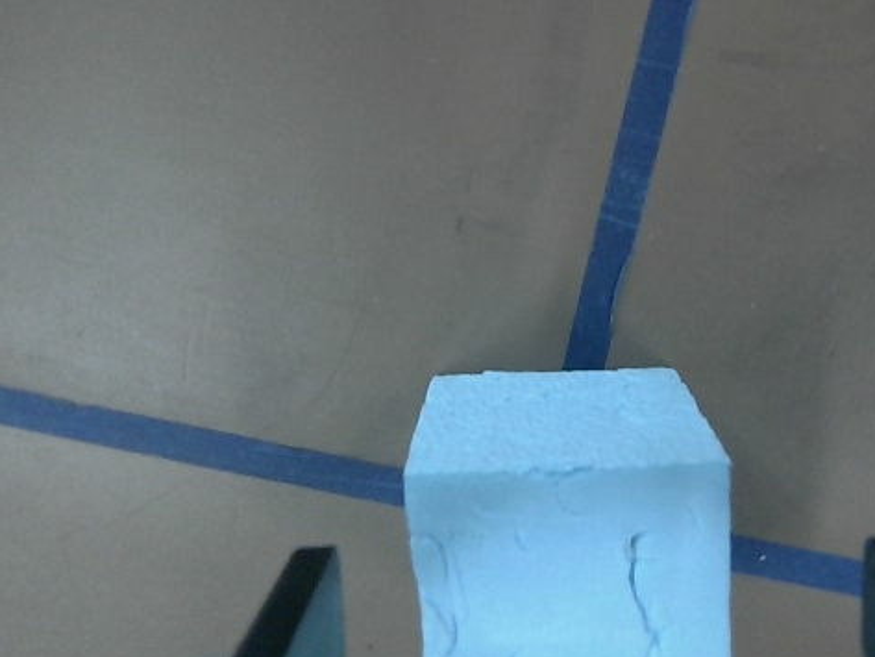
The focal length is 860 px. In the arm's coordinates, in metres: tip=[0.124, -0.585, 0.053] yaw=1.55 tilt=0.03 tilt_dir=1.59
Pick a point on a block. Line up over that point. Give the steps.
Block: pixel (568, 493)
Spot straight below the gripper: (596, 561)
Error right in the picture: about -0.005 m
Error up in the picture: about 0.016 m
Picture right, in the arm's axes = (cos(yaw), sin(yaw)) = (cos(1.55), sin(1.55)) = (0.021, 1.000)
Picture up, in the arm's axes = (-sin(yaw), cos(yaw)) = (-1.000, 0.021)
Move = error right * picture right + error up * picture up = -0.005 * (0.021, 1.000) + 0.016 * (-1.000, 0.021) = (-0.016, -0.005) m
Target = tip + move = (0.124, -0.585) + (-0.016, -0.005) = (0.108, -0.590) m
Length of the move = sqrt((-0.016)^2 + (-0.005)^2) = 0.017 m
Already lined up (within 0.02 m)? 0.017 < 0.02, so yes
